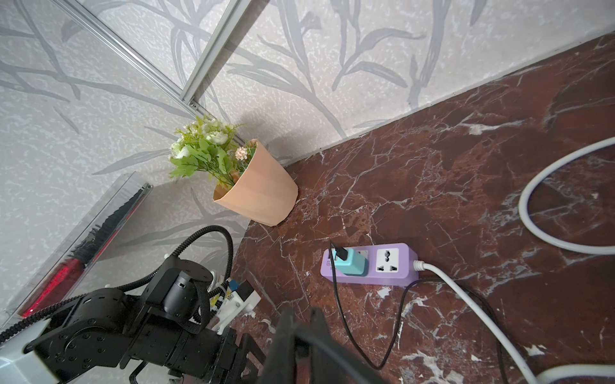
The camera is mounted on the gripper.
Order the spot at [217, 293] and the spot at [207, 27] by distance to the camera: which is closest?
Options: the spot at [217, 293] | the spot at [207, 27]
the spot at [217, 293]
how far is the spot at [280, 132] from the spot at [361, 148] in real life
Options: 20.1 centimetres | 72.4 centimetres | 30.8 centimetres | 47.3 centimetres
30.8 centimetres
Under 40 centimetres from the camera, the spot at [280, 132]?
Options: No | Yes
No
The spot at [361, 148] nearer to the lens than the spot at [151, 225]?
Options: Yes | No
Yes
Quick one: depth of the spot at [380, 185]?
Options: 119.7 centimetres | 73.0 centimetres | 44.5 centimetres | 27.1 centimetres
44.5 centimetres
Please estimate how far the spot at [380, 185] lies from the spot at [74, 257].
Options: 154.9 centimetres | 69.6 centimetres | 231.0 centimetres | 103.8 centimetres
69.6 centimetres
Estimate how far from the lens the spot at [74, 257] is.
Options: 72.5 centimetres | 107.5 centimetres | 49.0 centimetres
49.0 centimetres
